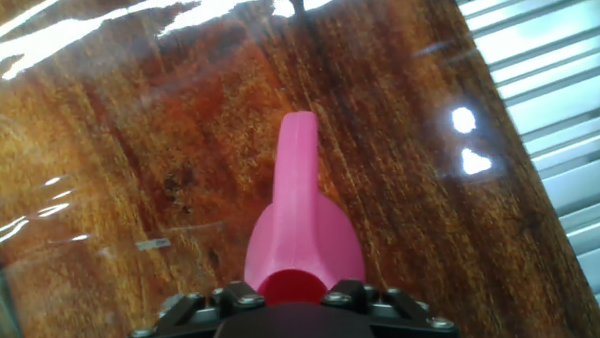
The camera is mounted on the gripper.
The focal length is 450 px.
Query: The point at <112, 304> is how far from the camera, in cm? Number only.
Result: 45.8
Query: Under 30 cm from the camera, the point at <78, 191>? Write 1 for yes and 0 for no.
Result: 0
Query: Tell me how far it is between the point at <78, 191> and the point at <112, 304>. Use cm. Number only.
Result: 12.2
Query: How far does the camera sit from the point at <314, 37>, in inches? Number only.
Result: 19.0
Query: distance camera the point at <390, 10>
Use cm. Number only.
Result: 48.2
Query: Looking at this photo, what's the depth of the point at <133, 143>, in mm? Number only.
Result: 479
